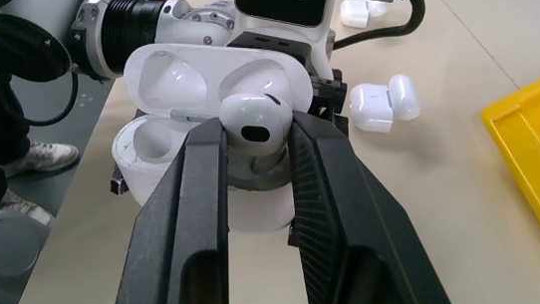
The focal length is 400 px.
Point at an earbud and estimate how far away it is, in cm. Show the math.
Location: (255, 120)
Opposite edges: (222, 125), (290, 125)
Apparent size = 290 - 222 = 68 px
Physical size ~ 1.6 cm
Distance from the camera = focal length * physical size / apparent size = 400 * 1.6 / 68 = 9.4 cm
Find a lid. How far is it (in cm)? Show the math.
Location: (173, 80)
Opposite edges: (126, 81), (310, 81)
Apparent size = 310 - 126 = 184 px
Physical size ~ 5.6 cm
Distance from the camera = focal length * physical size / apparent size = 400 * 5.6 / 184 = 12.2 cm
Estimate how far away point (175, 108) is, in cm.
11.9
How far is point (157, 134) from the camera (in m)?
0.12
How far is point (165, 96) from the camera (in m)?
0.12
